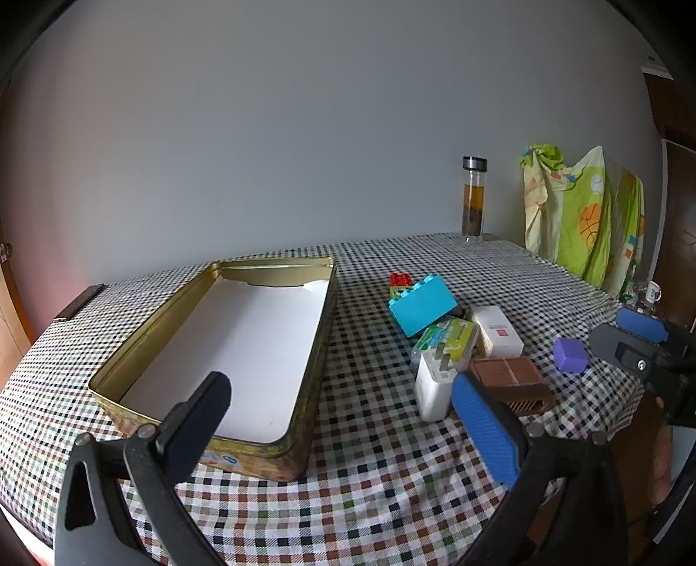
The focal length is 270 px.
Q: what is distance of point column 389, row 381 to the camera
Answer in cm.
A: 22.9cm.
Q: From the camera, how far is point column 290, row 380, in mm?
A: 226mm.
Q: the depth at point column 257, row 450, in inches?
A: 4.8in.
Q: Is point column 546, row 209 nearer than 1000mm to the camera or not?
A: Yes.
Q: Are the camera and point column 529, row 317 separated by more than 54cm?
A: No.
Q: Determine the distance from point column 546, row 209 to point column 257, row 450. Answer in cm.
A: 89.9cm.
